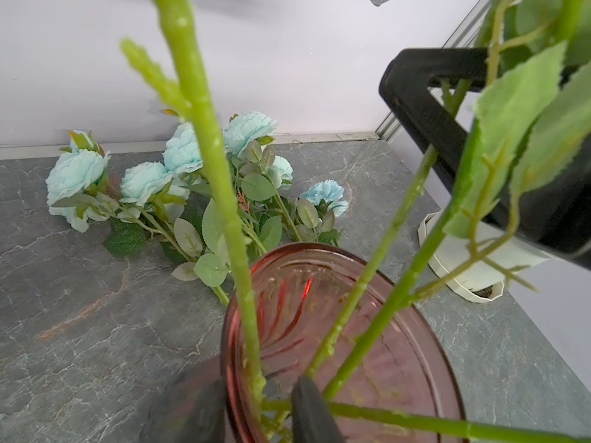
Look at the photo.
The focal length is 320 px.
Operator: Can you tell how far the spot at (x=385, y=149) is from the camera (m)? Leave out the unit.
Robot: 0.740
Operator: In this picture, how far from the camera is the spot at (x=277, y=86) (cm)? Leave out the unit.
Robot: 50.1
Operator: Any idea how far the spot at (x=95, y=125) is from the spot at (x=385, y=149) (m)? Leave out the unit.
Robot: 0.582
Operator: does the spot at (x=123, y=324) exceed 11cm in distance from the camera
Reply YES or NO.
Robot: YES
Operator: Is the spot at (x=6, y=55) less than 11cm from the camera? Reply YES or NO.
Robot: NO
